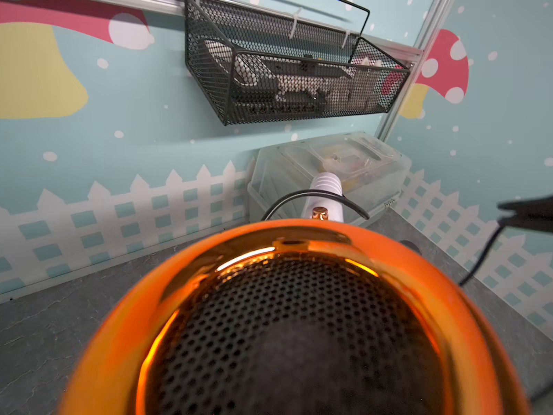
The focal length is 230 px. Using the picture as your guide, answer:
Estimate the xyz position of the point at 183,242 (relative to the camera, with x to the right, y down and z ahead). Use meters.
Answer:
(-0.212, 0.075, 0.557)

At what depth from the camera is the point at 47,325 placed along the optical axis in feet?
1.281

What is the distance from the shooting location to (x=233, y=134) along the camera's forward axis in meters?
0.506

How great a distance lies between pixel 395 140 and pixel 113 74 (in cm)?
79.7

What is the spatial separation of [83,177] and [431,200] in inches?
35.13

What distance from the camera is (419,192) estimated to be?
0.760 meters

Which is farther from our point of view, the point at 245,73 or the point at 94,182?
the point at 94,182

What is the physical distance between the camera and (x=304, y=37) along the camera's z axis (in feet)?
1.390

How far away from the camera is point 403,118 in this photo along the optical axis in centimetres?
75.2

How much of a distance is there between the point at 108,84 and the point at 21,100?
0.307 feet

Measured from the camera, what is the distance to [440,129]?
667mm

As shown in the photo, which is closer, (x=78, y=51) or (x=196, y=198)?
(x=78, y=51)

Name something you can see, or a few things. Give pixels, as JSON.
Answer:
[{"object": "white hair dryer", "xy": [293, 324]}]

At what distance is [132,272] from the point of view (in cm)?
47.4

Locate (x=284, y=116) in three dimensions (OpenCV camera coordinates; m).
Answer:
(0.014, -0.122, 0.329)

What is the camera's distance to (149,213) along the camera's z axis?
1.644 feet

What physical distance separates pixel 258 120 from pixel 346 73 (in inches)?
6.46

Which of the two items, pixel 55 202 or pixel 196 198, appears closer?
pixel 55 202
